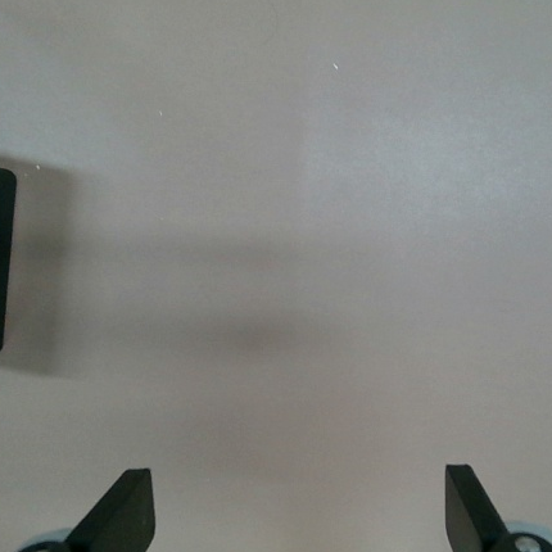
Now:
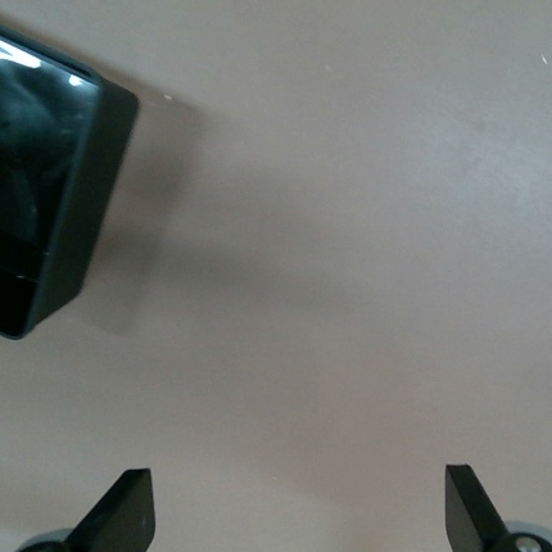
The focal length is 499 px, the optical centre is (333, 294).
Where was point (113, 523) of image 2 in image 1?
on the gripper
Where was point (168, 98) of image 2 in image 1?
[39, 168]
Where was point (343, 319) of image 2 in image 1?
[230, 323]
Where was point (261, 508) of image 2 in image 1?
[204, 512]
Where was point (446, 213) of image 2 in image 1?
[292, 212]
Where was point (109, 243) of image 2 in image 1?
[19, 300]
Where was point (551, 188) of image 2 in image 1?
[375, 170]
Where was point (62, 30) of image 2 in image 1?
out of view
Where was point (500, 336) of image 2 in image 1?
[369, 309]
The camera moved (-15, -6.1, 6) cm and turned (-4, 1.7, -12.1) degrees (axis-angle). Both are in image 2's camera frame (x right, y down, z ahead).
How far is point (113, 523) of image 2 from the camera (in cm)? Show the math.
Same point in image 1: it moves with the camera, so can't triangulate
Depth by eye ~ 12.2 cm
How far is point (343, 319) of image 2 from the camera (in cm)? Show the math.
Same point in image 1: (230, 323)
Lens distortion: small
Corrected for the turn = (230, 323) rotated by (4, -1.7, 12.1) degrees = (214, 265)
Shift in x = 214 - 343 = -129 px
Pixels from centre = 214 - 333 = -119 px
Depth = (focal length * move right - pixels from centre * move ahead) / shift = (499 * (-15) - (-119) * 6) / (-129) = (-7485 - (-714)) / (-129) = -6771 / (-129) = 52.5 cm
